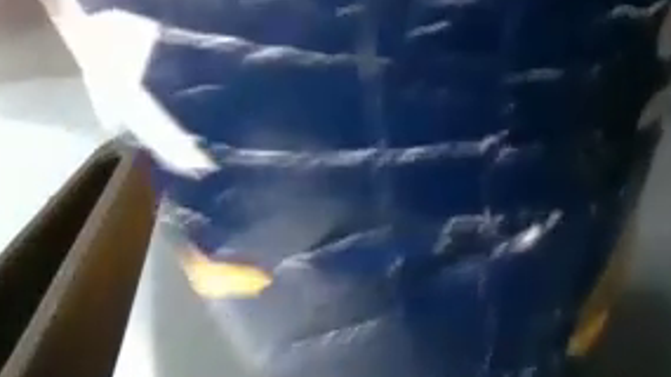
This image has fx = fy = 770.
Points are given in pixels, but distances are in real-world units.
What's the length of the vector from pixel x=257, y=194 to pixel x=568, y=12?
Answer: 34 millimetres.
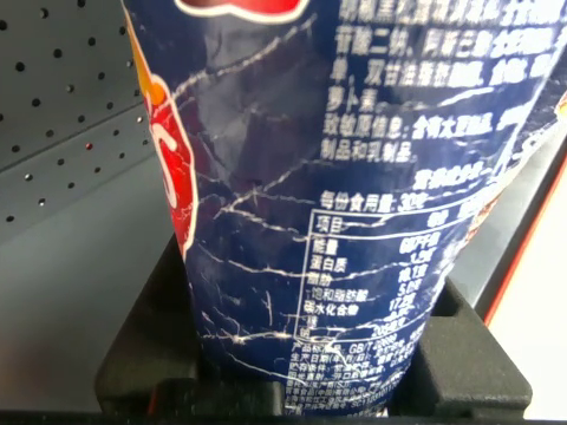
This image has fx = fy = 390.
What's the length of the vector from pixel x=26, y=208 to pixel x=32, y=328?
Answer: 85 millimetres.
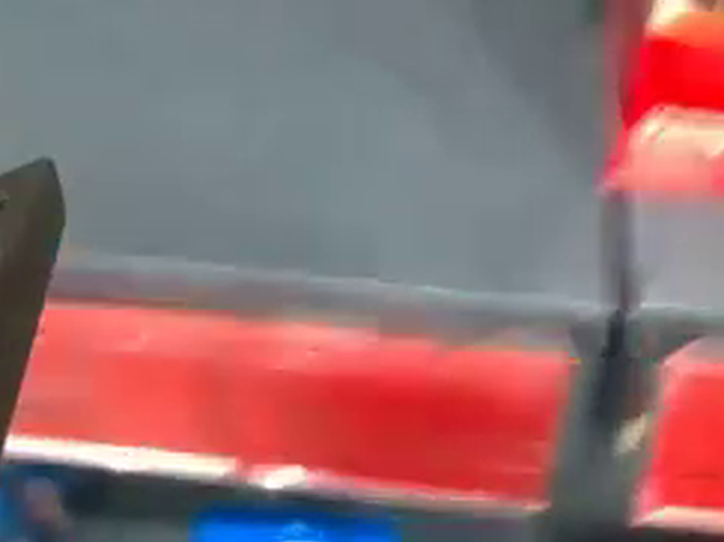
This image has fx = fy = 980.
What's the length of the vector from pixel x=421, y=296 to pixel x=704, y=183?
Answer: 73 millimetres.
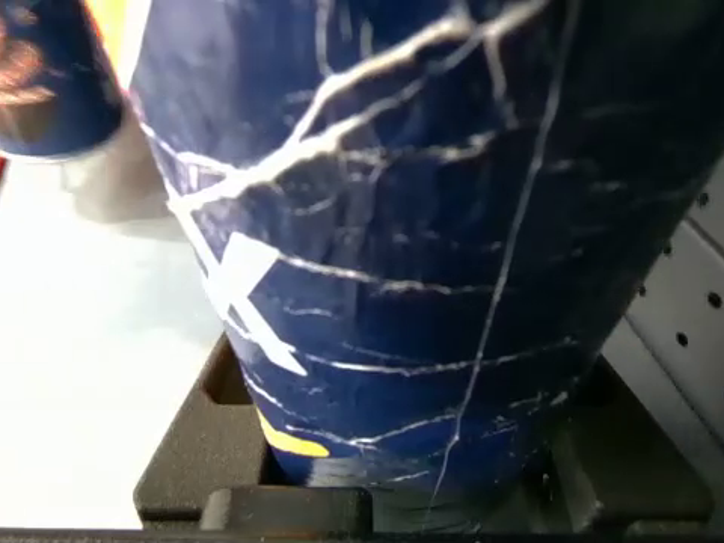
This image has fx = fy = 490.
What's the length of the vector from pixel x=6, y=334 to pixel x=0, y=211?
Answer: 88 millimetres.
